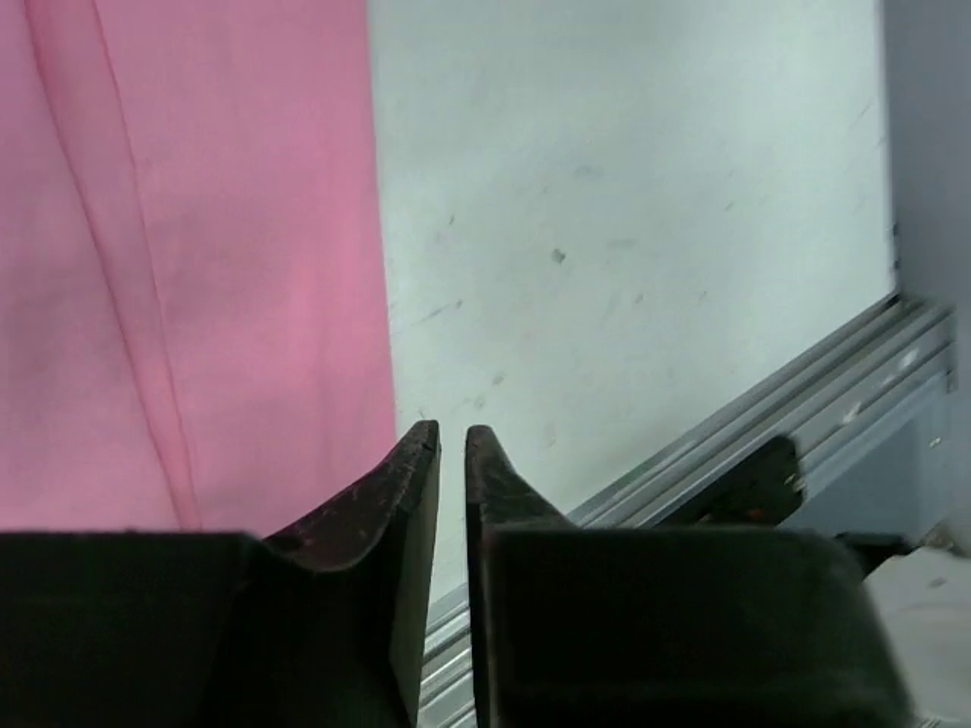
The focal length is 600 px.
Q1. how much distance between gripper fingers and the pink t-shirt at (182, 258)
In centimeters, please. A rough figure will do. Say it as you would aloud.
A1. fifteen centimetres

